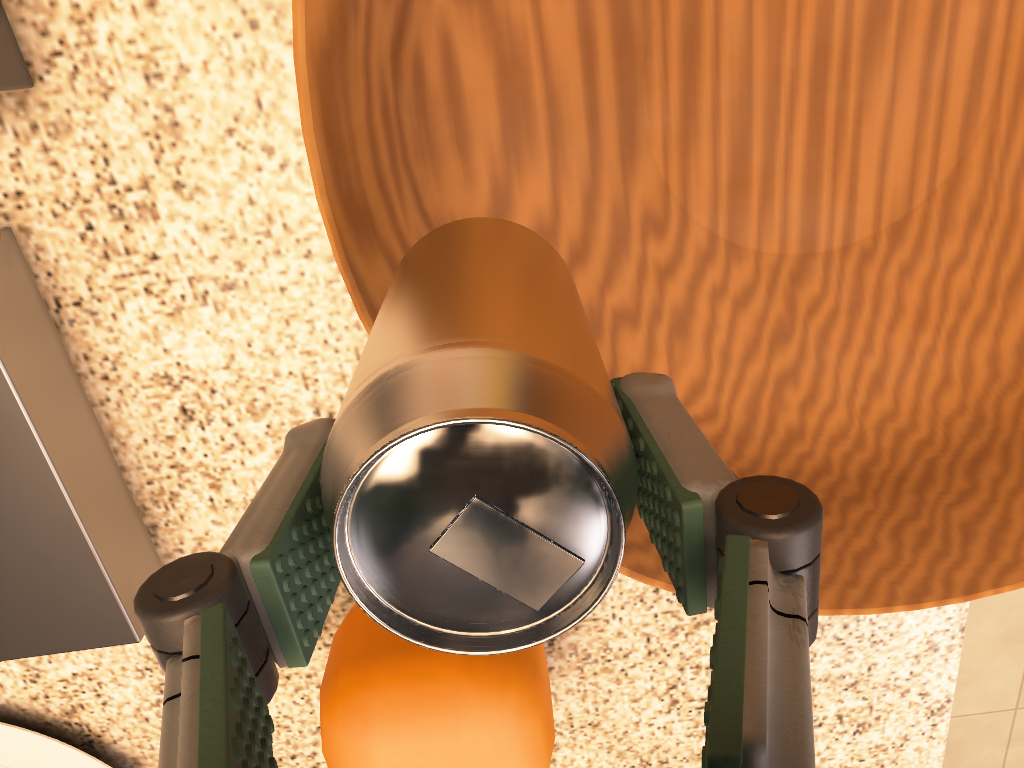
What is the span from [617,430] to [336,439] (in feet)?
0.163

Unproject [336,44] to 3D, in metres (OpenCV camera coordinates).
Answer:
(-0.057, -0.111, 0.236)

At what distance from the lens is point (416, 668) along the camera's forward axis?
0.377m

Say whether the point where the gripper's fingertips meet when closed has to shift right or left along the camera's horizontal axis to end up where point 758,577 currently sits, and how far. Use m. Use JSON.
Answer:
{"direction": "right", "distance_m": 0.039}

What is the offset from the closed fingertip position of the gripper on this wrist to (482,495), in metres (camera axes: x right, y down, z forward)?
(0.001, 0.001, -0.036)

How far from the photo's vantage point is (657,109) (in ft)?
1.142

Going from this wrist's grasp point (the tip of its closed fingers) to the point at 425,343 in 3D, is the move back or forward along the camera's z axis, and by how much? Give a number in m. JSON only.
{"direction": "back", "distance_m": 0.028}

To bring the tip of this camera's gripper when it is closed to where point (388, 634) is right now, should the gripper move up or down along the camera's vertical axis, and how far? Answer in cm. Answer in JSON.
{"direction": "down", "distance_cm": 12.0}

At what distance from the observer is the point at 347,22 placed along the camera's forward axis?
23.9cm

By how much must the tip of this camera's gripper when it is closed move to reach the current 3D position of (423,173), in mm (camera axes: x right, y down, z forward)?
(-31, -106, 145)

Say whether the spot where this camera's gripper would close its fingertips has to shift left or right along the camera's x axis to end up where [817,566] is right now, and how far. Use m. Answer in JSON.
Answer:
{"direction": "right", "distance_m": 0.052}

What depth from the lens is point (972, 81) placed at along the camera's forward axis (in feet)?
1.138

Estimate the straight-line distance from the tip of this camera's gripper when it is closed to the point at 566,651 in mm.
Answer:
392

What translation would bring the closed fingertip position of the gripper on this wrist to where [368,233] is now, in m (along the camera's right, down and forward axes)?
(-0.047, -0.073, 0.106)

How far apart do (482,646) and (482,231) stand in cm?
11.2

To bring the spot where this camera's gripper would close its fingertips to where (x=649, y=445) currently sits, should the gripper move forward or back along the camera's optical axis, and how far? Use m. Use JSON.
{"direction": "back", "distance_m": 0.025}

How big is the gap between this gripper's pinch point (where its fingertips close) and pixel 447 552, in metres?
0.035

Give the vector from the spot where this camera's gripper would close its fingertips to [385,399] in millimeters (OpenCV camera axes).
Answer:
(-16, -15, -36)

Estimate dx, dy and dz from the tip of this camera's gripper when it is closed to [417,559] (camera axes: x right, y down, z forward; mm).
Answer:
(-11, 13, -31)

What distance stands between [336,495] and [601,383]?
0.052 m
